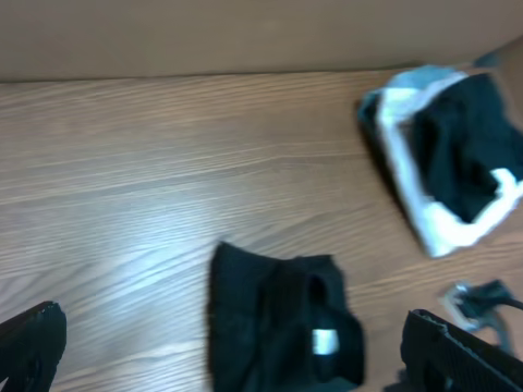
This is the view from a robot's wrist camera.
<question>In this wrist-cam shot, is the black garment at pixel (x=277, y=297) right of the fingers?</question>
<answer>Yes</answer>
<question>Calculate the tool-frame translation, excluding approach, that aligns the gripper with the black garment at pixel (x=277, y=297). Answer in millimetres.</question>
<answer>Right 51 mm / down 238 mm</answer>
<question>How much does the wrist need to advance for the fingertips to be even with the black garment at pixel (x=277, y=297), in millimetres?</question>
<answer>Roughly 274 mm</answer>
